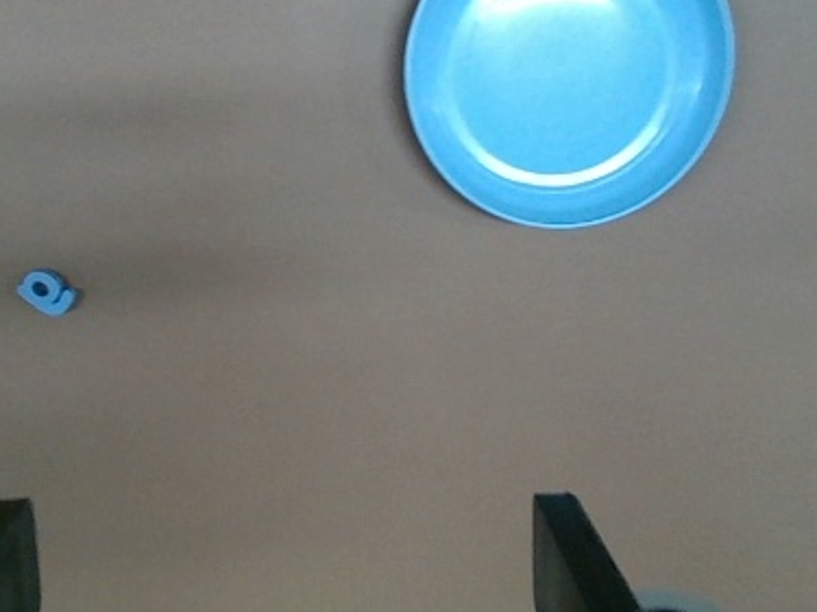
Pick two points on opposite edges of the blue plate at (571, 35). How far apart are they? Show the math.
Actual span ≈ 19.7 cm
Opposite edges: (406, 63), (733, 63)
Apparent span = 733 − 406 = 327 px
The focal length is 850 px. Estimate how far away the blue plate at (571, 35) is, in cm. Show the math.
Distance = focal length × actual span ÷ apparent span = 850 × 19.7 ÷ 327 = 51.2 cm
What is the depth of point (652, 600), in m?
0.617
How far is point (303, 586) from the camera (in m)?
0.608
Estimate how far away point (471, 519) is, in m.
0.598
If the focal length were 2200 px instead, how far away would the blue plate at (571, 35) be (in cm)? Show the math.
Distance = focal length × actual span ÷ apparent span = 2200 × 19.7 ÷ 327 = 132.5 cm
